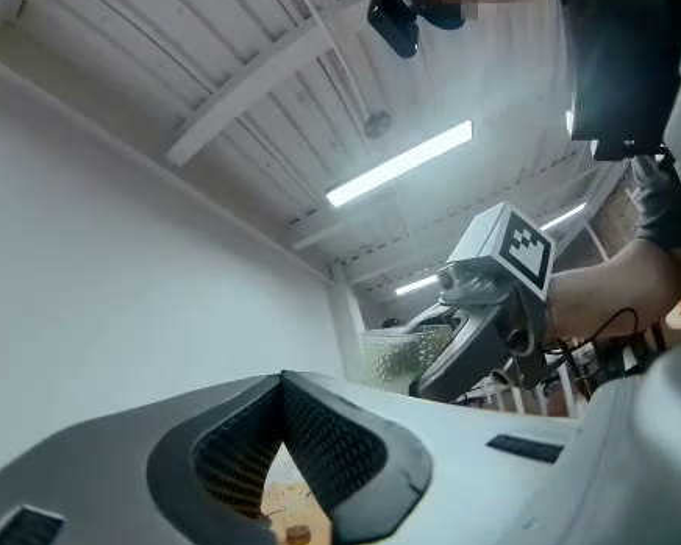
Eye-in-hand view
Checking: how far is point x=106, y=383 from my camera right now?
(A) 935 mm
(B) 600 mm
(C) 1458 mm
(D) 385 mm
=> (B) 600 mm
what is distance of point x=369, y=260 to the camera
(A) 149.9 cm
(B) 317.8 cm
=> (B) 317.8 cm
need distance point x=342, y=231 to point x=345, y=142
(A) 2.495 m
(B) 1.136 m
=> (B) 1.136 m
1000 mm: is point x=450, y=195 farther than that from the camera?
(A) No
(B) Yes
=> (B) Yes
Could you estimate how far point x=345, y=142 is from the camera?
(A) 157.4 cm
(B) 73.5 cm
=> (A) 157.4 cm
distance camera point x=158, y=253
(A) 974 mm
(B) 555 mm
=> (A) 974 mm
